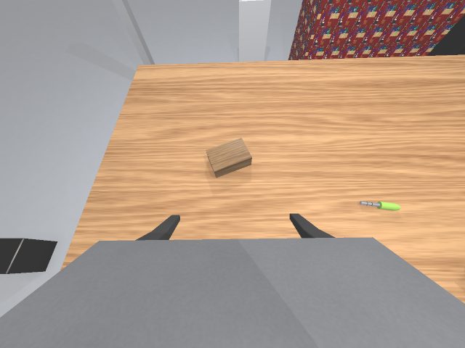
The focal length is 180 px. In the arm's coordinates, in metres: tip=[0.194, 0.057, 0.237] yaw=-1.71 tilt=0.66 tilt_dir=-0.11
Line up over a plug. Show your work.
Plug: at (382, 205)
Spot straight below the gripper: (237, 242)
Offset right in the image: about 0.241 m
Offset up in the image: about 0.052 m
Image right, in the arm's axes = (cos(yaw), sin(yaw)) = (cos(-1.71), sin(-1.71)) = (-0.139, -0.990)
Image up, in the arm's axes = (-sin(yaw), cos(yaw)) = (0.990, -0.139)
Move = offset right * image right + offset up * image up = 0.241 * (-0.139, -0.990) + 0.052 * (0.990, -0.139) = (0.018, -0.246) m
Goal = tip + move = (0.194, 0.057) + (0.018, -0.246) = (0.212, -0.189) m
Length of the move = sqrt(0.018^2 + (-0.246)^2) = 0.247 m
Lined up before moving (within 0.02 m)? 0.247 >= 0.02, so no
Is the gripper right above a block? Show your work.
Block: at (229, 157)
Spot straight below the gripper: (237, 242)
Offset right in the image: about -0.012 m
Offset up in the image: about 0.143 m
Image right, in the arm's axes = (cos(yaw), sin(yaw)) = (cos(-1.71), sin(-1.71)) = (-0.139, -0.990)
Image up, in the arm's axes = (-sin(yaw), cos(yaw)) = (0.990, -0.139)
Move = offset right * image right + offset up * image up = -0.012 * (-0.139, -0.990) + 0.143 * (0.990, -0.139) = (0.143, -0.008) m
Goal = tip + move = (0.194, 0.057) + (0.143, -0.008) = (0.337, 0.049) m
Length of the move = sqrt(0.143^2 + (-0.008)^2) = 0.143 m
Lined up (within 0.02 m)? 0.143 >= 0.02, so no
